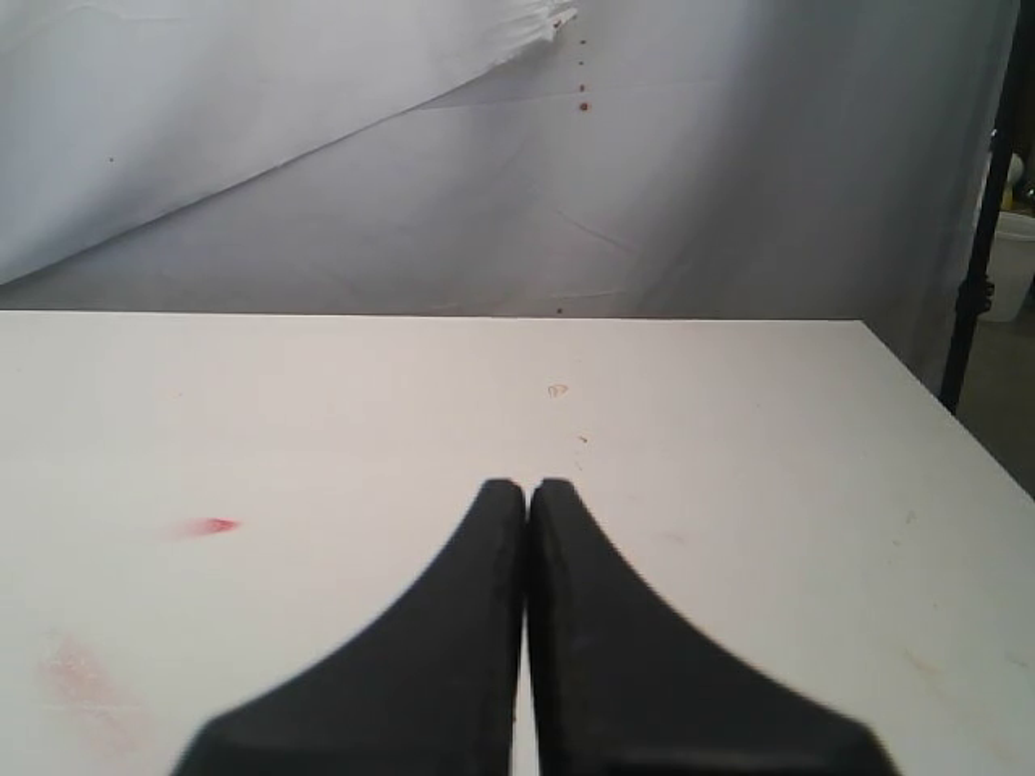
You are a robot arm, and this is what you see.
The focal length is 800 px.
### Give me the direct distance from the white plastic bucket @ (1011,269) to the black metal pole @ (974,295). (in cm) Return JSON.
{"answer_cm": 215.0}

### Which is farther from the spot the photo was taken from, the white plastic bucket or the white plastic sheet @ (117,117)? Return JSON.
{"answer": "white plastic bucket"}

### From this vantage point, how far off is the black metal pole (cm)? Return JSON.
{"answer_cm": 97.2}

